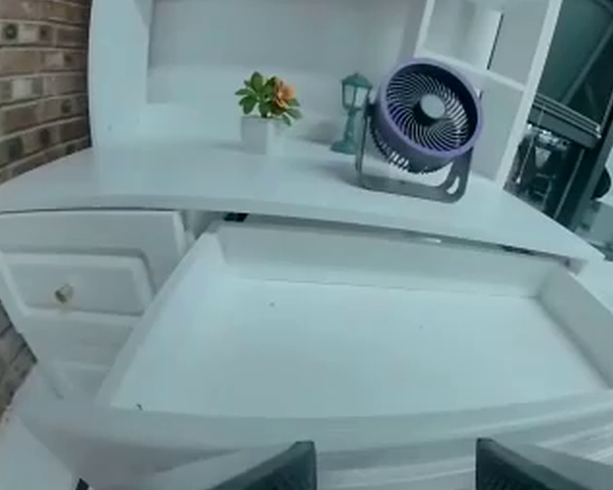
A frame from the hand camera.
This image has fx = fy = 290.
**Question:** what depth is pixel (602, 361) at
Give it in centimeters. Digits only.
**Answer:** 24.7

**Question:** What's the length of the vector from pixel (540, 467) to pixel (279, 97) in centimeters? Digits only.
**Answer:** 57.7

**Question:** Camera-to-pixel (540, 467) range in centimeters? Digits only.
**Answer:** 4.3

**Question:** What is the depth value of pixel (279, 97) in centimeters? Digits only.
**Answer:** 51.6

